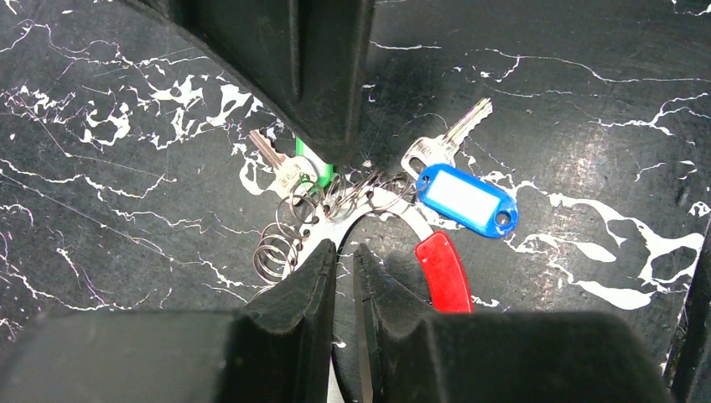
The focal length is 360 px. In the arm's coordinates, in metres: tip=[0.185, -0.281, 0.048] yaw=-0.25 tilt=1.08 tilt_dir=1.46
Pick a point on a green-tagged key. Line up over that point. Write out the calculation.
Green-tagged key: at (322, 174)
Spot straight below the gripper: (361, 252)
Error right in the image: about -0.020 m
Error up in the image: about 0.041 m
Image right, in the arm's axes = (cos(yaw), sin(yaw)) = (cos(-0.25), sin(-0.25)) = (0.969, -0.247)
Image up, in the arm's axes = (-sin(yaw), cos(yaw)) = (0.247, 0.969)
Move = error right * image right + error up * image up = -0.020 * (0.969, -0.247) + 0.041 * (0.247, 0.969) = (-0.009, 0.045) m
New position = tip + move = (0.185, -0.281) + (-0.009, 0.045) = (0.176, -0.236) m
Distance to move = sqrt((-0.009)^2 + 0.045^2) = 0.046 m
Lined up before the move (within 0.02 m)? 0.046 >= 0.02, so no
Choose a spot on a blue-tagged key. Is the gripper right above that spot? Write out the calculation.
Blue-tagged key: at (463, 197)
Spot straight below the gripper: (361, 252)
Error right in the image: about 0.051 m
Error up in the image: about 0.024 m
Image right, in the arm's axes = (cos(yaw), sin(yaw)) = (cos(-0.25), sin(-0.25)) = (0.969, -0.247)
Image up, in the arm's axes = (-sin(yaw), cos(yaw)) = (0.247, 0.969)
Move = error right * image right + error up * image up = 0.051 * (0.969, -0.247) + 0.024 * (0.247, 0.969) = (0.055, 0.011) m
New position = tip + move = (0.185, -0.281) + (0.055, 0.011) = (0.240, -0.270) m
Distance to move = sqrt(0.055^2 + 0.011^2) = 0.056 m
Lined up (within 0.02 m)? 0.056 >= 0.02, so no
